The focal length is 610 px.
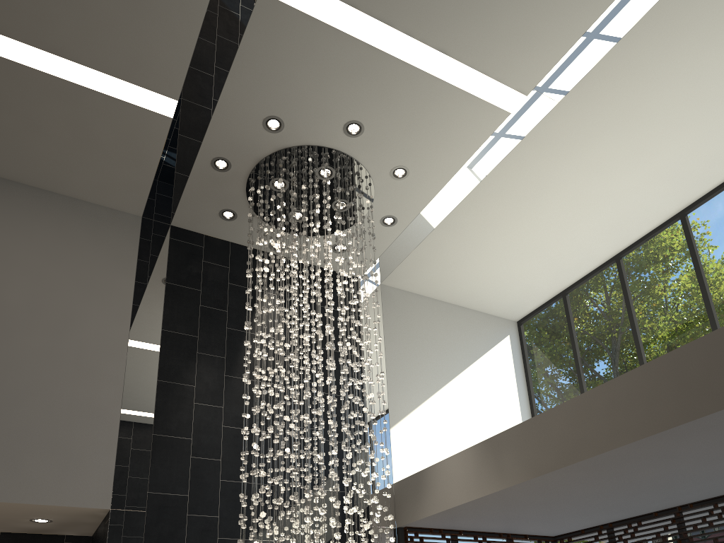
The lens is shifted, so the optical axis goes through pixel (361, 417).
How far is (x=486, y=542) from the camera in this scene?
23.4 ft

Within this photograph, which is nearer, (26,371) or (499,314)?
(26,371)

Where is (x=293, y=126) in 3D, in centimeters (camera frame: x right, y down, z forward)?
(-61, -260, 544)

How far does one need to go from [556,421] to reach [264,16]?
376 centimetres

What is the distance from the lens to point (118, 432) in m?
5.57

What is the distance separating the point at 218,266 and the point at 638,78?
4.38 meters

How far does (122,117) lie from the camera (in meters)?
5.27

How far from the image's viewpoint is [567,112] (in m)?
5.42

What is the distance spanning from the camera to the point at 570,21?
182 inches

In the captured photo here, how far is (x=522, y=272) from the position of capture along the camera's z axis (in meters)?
7.71

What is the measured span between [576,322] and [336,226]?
11.5ft

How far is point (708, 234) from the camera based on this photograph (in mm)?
6434

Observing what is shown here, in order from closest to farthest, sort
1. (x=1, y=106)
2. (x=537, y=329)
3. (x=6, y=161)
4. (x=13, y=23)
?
(x=13, y=23), (x=1, y=106), (x=6, y=161), (x=537, y=329)

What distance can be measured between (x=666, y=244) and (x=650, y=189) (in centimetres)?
76

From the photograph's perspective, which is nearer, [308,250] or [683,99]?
[683,99]

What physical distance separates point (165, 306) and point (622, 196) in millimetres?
4933

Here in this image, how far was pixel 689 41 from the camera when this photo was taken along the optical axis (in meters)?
4.83

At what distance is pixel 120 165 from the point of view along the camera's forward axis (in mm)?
5764

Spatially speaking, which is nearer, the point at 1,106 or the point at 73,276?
the point at 1,106

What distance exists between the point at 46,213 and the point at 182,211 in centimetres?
128

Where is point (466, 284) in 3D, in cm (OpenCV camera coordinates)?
(136, -173, 790)

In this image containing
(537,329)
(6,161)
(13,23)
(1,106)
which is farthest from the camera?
(537,329)

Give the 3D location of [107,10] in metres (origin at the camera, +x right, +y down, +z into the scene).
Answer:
(-1.84, -2.94, 4.40)
